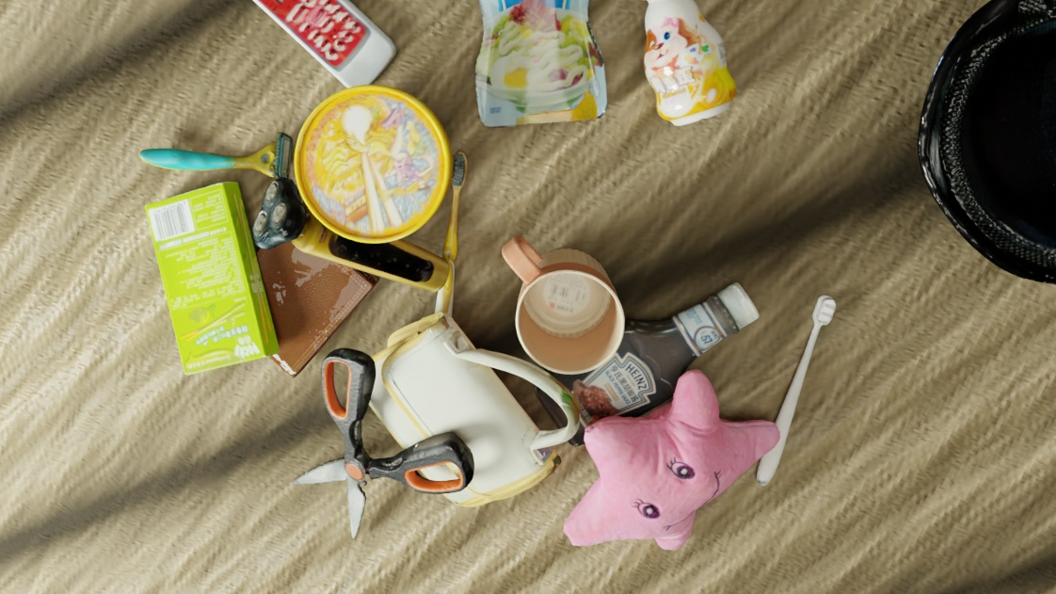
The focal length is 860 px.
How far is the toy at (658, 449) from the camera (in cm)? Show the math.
Edge pixels: (714, 389), (570, 543)
Actual size: about 18.0 cm
Size in the image = sqrt((714 - 570)^2 + (543 - 389)^2) = 211 px
Distance from the camera = focal length * actual size / size in the image = 860 * 18.0 / 211 = 73.4 cm
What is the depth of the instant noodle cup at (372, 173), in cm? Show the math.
Edge pixels: (371, 84), (371, 243)
Actual size: about 12.8 cm
Size in the image = 243 - 84 = 159 px
Distance from the camera = focal length * actual size / size in the image = 860 * 12.8 / 159 = 69.2 cm
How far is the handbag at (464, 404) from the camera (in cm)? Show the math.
Edge pixels: (398, 330), (536, 485)
Actual size: about 17.2 cm
Size in the image = sqrt((536 - 398)^2 + (485 - 330)^2) = 208 px
Distance from the camera = focal length * actual size / size in the image = 860 * 17.2 / 208 = 71.1 cm
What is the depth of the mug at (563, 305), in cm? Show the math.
Edge pixels: (563, 248), (563, 375)
Actual size: about 10.4 cm
Size in the image = 375 - 248 = 127 px
Distance from the camera = focal length * actual size / size in the image = 860 * 10.4 / 127 = 70.4 cm
